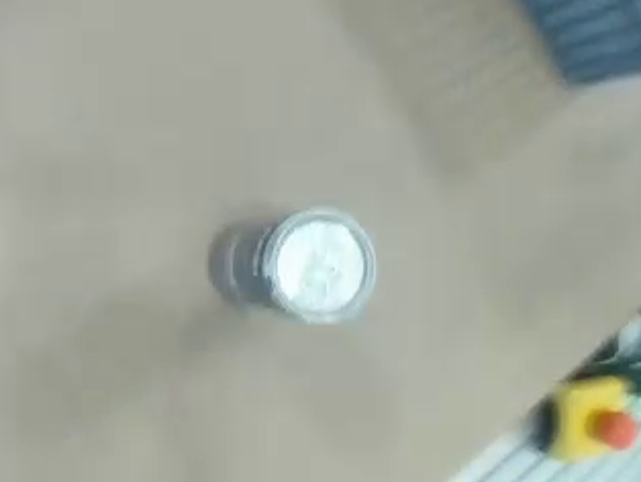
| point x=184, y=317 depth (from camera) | 0.467 m |
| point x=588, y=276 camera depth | 0.588 m |
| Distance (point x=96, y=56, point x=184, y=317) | 0.178 m |
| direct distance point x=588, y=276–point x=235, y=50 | 0.338 m |
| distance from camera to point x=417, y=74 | 0.533 m |
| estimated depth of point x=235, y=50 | 0.483 m |
